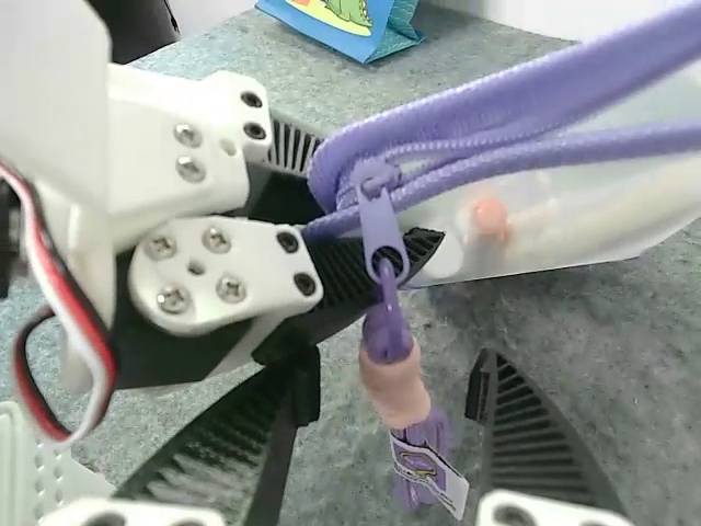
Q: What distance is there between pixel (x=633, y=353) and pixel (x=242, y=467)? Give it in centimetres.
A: 23.2 centimetres
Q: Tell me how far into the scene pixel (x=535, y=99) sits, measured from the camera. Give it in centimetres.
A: 9.8 centimetres
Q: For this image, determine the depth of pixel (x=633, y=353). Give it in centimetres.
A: 25.3 centimetres
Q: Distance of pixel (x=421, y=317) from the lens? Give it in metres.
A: 0.283 metres
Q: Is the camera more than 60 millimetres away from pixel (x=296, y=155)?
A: Yes
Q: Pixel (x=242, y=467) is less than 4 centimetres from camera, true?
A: No
